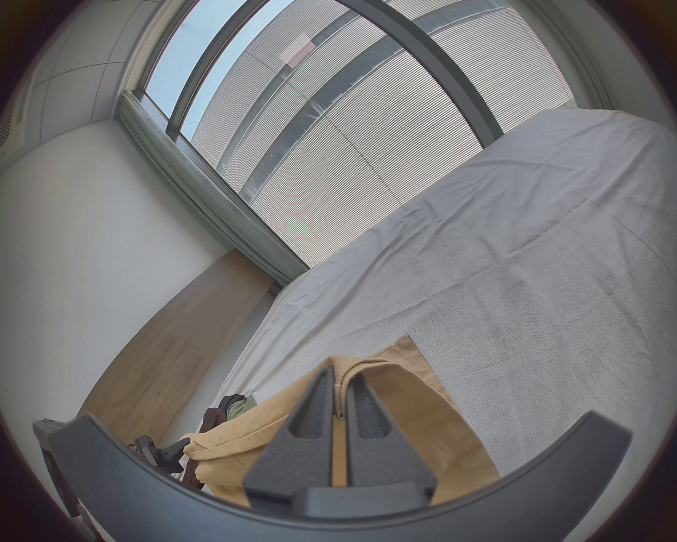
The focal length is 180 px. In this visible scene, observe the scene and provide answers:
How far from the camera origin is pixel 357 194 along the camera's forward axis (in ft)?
3.23

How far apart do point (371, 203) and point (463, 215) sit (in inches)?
26.06

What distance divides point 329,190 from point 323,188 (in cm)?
3.7

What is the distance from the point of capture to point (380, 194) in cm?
95.6

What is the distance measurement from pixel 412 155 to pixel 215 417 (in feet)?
4.32

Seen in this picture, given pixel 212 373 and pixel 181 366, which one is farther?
pixel 212 373

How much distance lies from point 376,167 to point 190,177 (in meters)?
1.18

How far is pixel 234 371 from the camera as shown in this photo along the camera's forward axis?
711 millimetres

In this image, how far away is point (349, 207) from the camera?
3.387 ft

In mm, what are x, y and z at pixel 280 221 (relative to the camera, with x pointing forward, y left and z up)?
(1170, 386, 329)

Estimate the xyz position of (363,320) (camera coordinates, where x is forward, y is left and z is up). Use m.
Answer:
(0.390, -0.056, -0.107)

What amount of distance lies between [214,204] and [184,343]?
848mm

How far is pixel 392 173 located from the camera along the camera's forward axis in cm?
88.4

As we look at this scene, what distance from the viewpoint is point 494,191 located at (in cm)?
35.2

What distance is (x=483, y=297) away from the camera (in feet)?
0.71

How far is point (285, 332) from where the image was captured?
2.167 feet

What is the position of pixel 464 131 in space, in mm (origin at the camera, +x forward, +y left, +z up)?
(671, -649, 716)

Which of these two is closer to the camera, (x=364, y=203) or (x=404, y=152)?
(x=404, y=152)

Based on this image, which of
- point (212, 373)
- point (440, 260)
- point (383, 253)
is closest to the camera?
point (440, 260)

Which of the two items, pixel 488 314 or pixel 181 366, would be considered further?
pixel 181 366

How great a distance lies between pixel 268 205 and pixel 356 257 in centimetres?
76.3

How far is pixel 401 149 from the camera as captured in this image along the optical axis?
0.81 metres

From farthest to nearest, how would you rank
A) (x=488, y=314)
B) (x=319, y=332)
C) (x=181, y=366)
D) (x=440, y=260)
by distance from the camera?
(x=181, y=366), (x=319, y=332), (x=440, y=260), (x=488, y=314)
